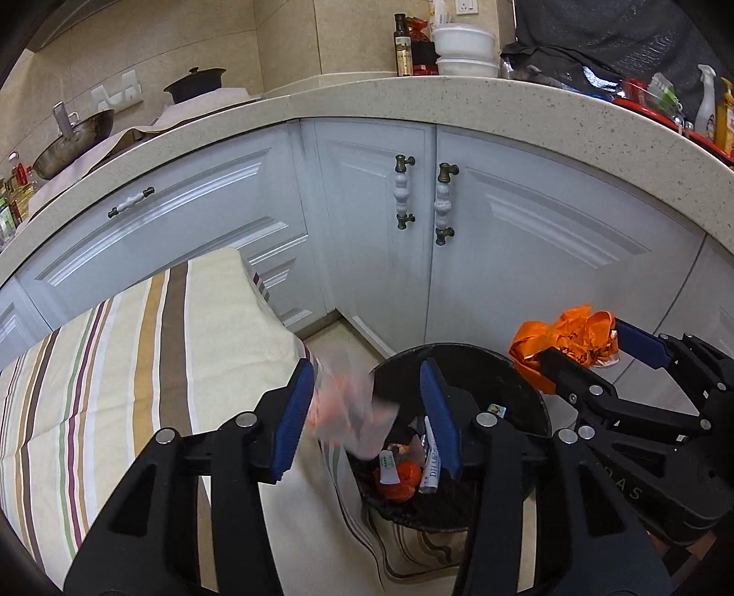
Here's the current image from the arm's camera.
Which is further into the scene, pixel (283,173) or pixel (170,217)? Pixel (283,173) is further away.
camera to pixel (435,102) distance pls Depth: 25.9 cm.
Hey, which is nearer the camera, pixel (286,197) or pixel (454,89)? Pixel (454,89) is nearer the lens.
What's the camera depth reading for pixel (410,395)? Around 41.1 cm.
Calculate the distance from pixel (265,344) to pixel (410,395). The distance is about 27.1 cm.
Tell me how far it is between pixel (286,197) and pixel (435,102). The distance is about 48.6 cm.
